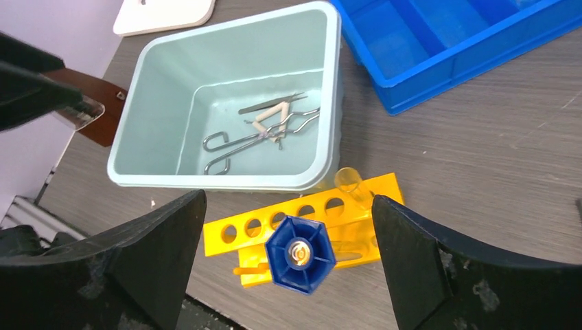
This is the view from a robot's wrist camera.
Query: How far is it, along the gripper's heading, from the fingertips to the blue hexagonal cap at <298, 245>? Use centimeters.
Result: 1.1 cm
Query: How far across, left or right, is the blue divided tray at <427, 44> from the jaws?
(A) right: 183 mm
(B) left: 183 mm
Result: A
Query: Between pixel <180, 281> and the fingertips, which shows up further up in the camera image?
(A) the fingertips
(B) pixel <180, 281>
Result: A
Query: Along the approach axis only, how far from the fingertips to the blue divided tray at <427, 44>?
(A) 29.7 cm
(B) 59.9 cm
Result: A
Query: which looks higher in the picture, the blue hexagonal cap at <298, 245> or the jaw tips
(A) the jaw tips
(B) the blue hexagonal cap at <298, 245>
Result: A
